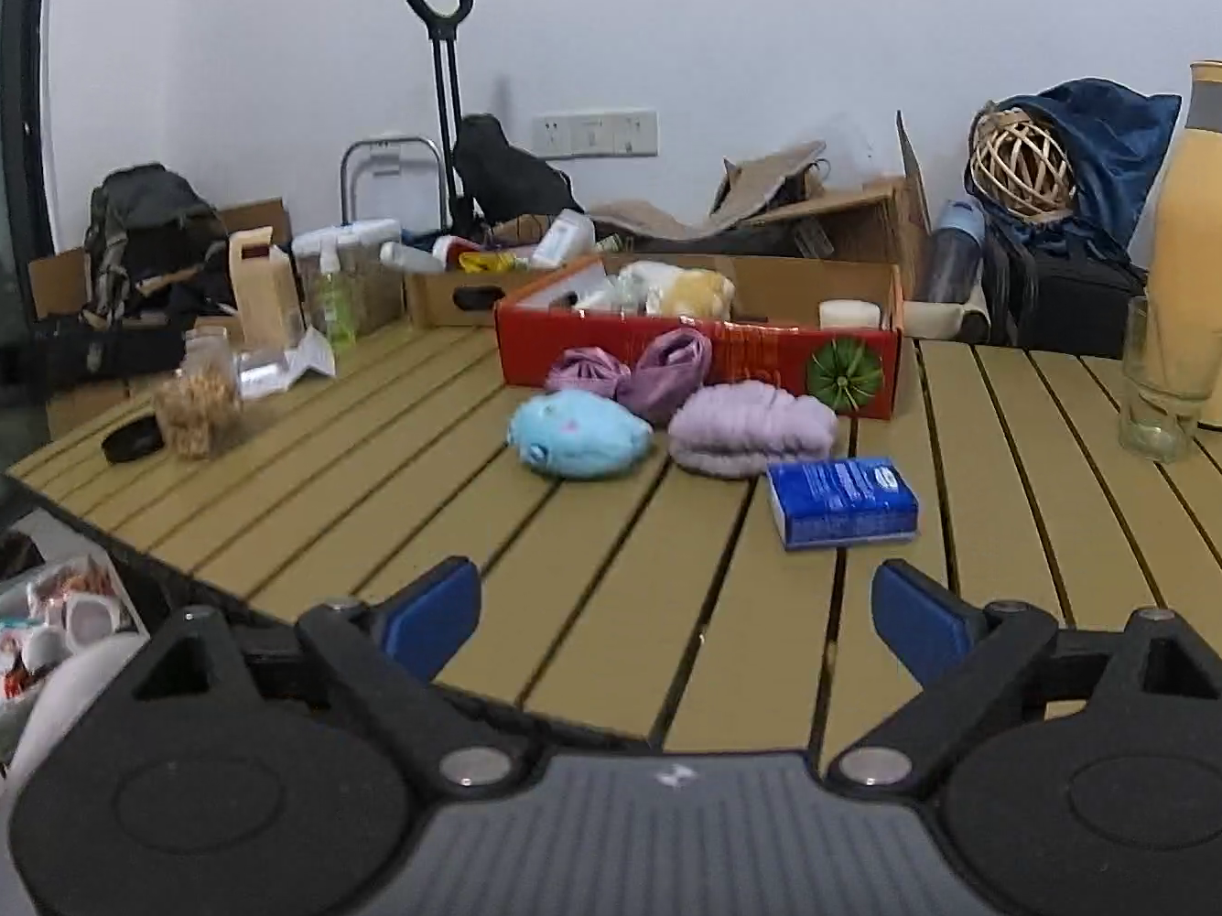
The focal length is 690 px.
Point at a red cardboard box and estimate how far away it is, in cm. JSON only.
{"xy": [776, 342], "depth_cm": 49.0}
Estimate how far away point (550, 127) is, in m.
1.262
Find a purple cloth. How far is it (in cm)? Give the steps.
Position in the image: (740, 429)
Opposite edges: (669, 440), (836, 417)
Apparent size = sqrt((836 - 669)^2 + (440 - 417)^2) = 169 px
Physical size ≈ 10.7 cm
Depth = focal length * physical size / apparent size = 690 * 10.7 / 169 = 43.7 cm
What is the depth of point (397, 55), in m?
1.264
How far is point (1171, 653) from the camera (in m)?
0.073
